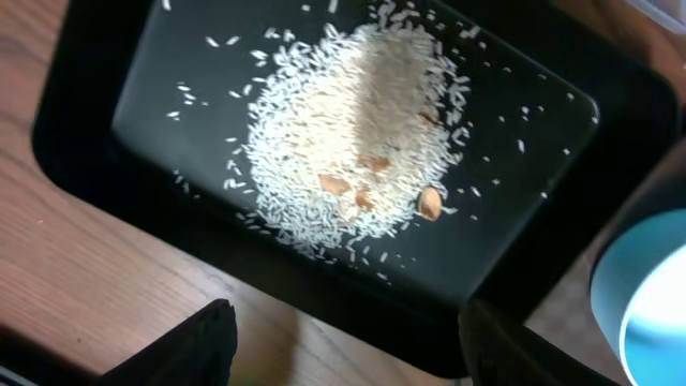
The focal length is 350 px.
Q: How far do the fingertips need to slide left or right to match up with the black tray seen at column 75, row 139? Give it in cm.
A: Measured sideways from the fingers, the position of the black tray seen at column 75, row 139 is 14.7 centimeters left.
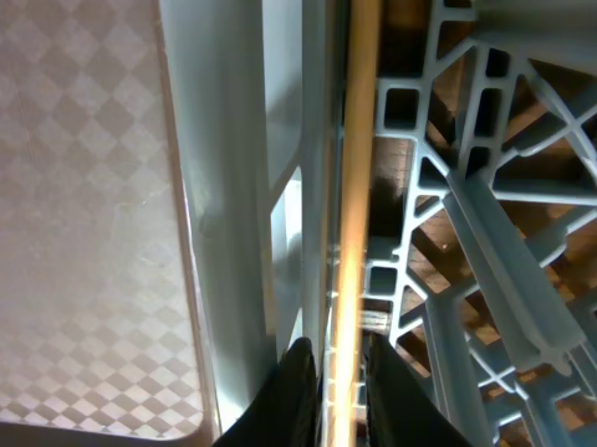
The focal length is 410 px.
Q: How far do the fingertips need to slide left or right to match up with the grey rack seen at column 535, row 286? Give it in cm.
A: Measured sideways from the fingers, the position of the grey rack seen at column 535, row 286 is 4.2 centimeters right.
